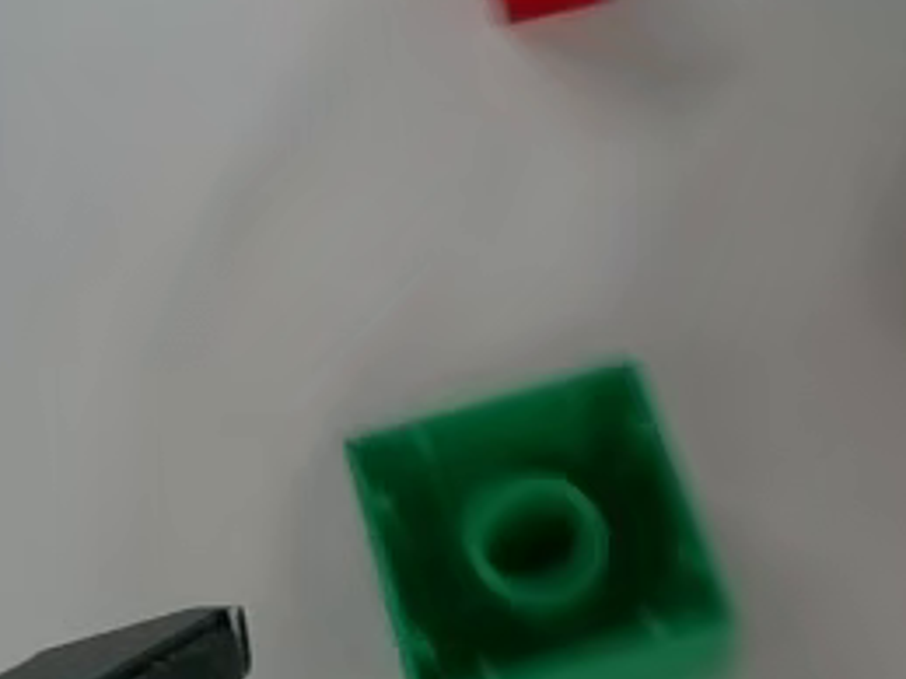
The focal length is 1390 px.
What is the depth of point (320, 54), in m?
0.208
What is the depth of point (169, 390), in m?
0.184
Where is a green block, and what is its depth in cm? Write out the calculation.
Position in the image: (543, 554)
Opposite edges: (388, 607), (694, 520)
Span in pixels = sqrt((694 - 388)**2 + (607 - 520)**2) = 318 px
Actual span ~ 3.3 cm
Distance = focal length * actual span / span in pixels = 1390 * 3.3 / 318 = 14.4 cm
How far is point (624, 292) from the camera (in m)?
0.187
